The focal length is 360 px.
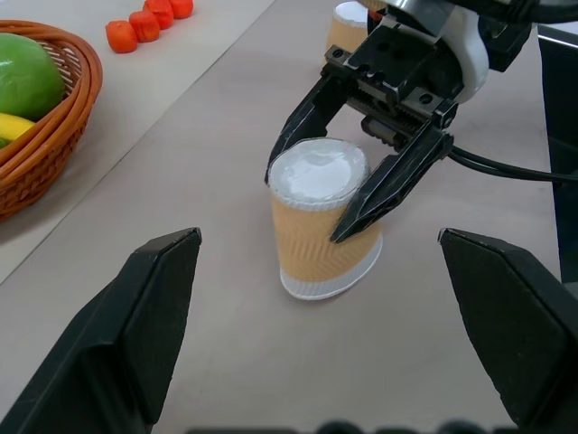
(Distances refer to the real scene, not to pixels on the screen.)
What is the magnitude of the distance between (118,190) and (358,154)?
0.227 metres

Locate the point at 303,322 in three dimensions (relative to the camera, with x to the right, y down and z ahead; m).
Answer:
(0.010, 0.070, 0.240)

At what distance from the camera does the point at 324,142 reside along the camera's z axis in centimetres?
19.2

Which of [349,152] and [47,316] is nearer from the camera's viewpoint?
[349,152]

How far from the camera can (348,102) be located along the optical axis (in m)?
0.217

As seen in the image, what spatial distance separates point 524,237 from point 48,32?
48.3cm

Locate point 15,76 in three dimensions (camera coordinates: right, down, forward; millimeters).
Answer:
(-232, -121, 300)

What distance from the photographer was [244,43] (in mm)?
476

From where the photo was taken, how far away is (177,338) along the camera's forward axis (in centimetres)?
8.0

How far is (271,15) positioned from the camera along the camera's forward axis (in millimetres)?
532

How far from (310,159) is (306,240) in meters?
0.043

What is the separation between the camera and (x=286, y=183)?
0.605 ft

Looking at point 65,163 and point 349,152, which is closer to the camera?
point 349,152

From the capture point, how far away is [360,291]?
0.829 ft

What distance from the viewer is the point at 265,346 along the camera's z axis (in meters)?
0.230

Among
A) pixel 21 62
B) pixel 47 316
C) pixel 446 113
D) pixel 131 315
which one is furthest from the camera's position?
pixel 21 62

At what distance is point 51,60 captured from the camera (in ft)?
1.071

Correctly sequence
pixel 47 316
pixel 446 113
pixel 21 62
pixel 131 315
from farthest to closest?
pixel 21 62 > pixel 47 316 > pixel 446 113 > pixel 131 315

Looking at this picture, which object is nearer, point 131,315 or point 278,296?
point 131,315

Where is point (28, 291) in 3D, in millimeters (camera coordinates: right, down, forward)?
(-188, 53, 255)

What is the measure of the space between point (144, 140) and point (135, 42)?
18.9 cm

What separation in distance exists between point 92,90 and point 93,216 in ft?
0.339

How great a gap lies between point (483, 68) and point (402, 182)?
7.5 centimetres
